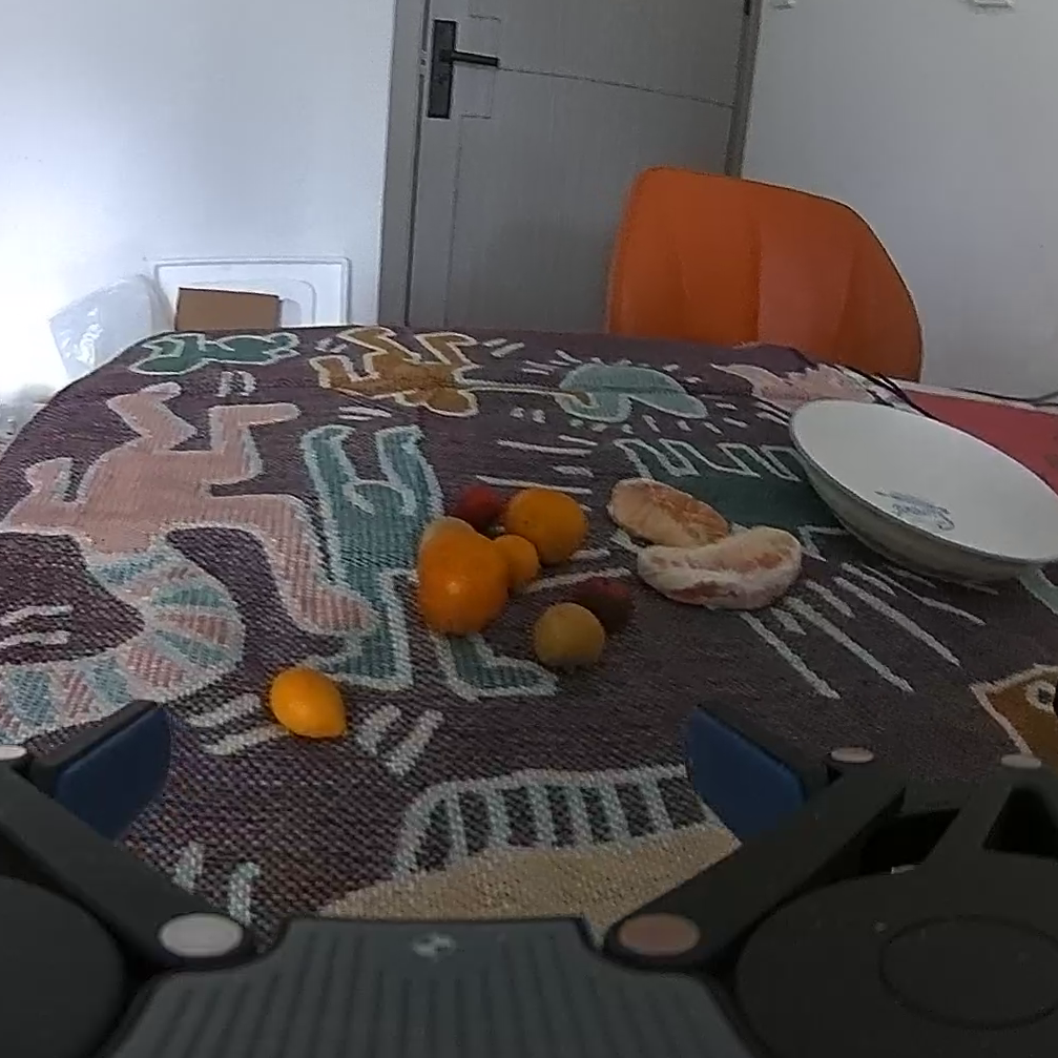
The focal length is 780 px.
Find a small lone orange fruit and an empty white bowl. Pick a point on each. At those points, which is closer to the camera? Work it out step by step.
Small lone orange fruit: at (306, 703), depth ≈ 25.1 cm
Empty white bowl: at (928, 488), depth ≈ 45.3 cm
Comparison: 25.1 < 45.3
Closer: small lone orange fruit
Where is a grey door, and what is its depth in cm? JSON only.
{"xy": [577, 61], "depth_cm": 155.5}
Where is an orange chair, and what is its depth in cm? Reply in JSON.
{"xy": [761, 270], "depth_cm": 92.7}
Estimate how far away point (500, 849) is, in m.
0.222
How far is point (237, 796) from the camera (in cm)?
23.2
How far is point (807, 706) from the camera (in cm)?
28.2
